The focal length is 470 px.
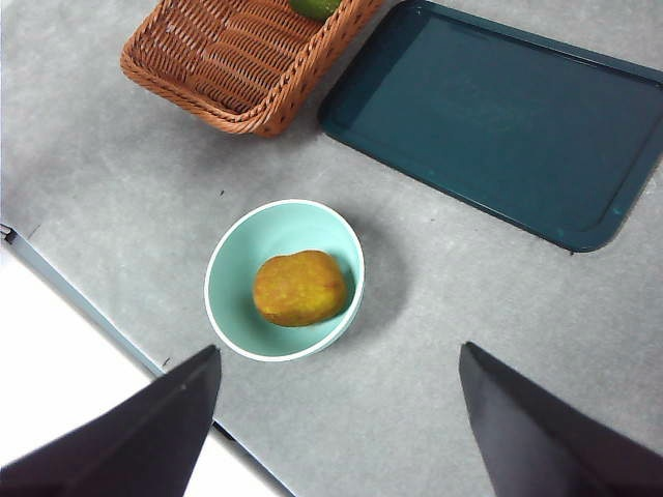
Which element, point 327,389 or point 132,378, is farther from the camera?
point 132,378

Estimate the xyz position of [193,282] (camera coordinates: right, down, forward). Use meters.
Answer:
(-0.130, 0.031, 0.414)

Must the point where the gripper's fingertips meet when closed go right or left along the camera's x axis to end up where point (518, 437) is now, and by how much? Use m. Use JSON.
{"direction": "right", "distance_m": 0.033}

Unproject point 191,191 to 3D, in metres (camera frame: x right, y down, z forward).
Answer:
(-0.143, -0.054, 0.451)

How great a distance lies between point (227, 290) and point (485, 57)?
299mm

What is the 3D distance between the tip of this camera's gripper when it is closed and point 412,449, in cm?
22.9

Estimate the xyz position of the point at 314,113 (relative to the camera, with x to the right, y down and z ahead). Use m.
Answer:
(-0.024, -0.128, 0.446)

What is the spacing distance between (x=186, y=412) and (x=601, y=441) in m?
0.08

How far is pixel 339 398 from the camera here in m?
0.34

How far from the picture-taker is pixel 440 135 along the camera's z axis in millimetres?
397

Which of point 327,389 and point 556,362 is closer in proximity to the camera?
point 556,362

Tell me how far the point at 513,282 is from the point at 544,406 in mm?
270

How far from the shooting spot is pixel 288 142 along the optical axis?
0.44m

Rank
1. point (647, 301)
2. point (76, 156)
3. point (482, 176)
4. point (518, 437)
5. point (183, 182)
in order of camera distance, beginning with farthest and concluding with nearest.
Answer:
point (76, 156), point (183, 182), point (482, 176), point (647, 301), point (518, 437)

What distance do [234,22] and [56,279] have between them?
0.32m

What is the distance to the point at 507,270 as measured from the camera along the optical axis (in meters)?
0.35

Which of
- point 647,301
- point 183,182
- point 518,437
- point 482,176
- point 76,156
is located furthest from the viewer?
point 76,156

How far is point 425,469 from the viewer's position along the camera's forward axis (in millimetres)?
313

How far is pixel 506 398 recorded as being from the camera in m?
0.09

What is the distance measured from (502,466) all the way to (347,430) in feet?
0.83

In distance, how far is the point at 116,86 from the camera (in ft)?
1.75

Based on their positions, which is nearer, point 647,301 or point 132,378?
point 647,301

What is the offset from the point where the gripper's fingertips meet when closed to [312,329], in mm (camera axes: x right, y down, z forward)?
(-23, 35, 243)

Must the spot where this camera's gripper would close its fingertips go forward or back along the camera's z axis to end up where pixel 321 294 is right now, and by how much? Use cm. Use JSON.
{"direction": "forward", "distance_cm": 21.3}

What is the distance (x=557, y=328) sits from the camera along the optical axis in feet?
1.06

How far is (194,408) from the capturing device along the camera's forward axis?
0.339 feet

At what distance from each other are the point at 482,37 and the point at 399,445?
35.1cm
